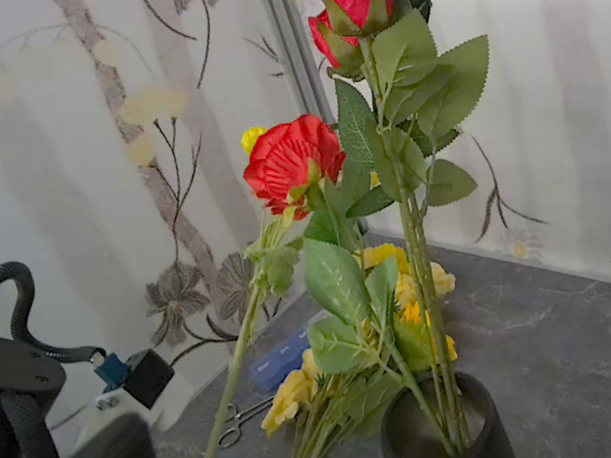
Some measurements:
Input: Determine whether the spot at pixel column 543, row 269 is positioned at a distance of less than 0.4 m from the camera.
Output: Nope.
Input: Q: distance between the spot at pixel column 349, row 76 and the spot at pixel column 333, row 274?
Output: 12.5 cm.
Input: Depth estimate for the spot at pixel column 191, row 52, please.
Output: 82.2 cm.
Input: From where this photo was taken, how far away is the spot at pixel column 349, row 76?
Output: 36.1 cm.
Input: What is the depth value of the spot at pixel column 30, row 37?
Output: 70.9 cm.
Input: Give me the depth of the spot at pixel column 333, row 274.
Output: 41.1 cm.
